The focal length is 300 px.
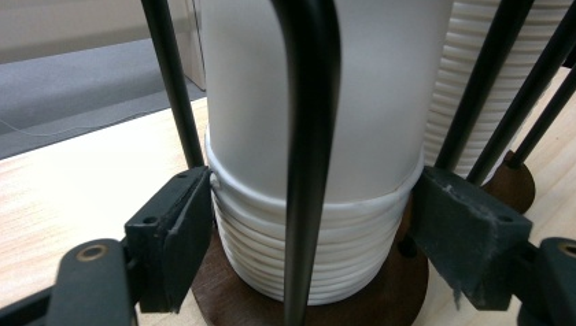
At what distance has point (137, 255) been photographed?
0.208 ft

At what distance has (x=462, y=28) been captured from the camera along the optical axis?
111 mm

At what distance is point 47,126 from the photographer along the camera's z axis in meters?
1.36

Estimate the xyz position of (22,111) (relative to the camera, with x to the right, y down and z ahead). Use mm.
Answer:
(-1288, -250, 1440)

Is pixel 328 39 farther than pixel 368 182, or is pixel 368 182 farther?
pixel 368 182

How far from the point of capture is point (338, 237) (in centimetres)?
7.2

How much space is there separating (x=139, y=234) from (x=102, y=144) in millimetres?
175

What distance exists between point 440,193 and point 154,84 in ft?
6.19

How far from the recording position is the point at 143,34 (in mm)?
1316

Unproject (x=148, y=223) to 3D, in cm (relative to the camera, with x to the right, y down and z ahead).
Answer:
(-3.1, 1.4, 6.6)

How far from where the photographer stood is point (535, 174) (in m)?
0.19

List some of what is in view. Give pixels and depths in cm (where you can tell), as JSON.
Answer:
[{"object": "ribbed rims", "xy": [259, 251], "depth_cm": 8.1}, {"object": "wire hoop", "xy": [310, 136]}]

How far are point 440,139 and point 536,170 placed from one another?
11.7cm

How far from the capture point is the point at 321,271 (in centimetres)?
8.2

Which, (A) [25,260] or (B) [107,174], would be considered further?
(B) [107,174]

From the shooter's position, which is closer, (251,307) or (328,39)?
(328,39)

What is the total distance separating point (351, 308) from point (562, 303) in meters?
0.06

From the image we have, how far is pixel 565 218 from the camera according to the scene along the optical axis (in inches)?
6.37
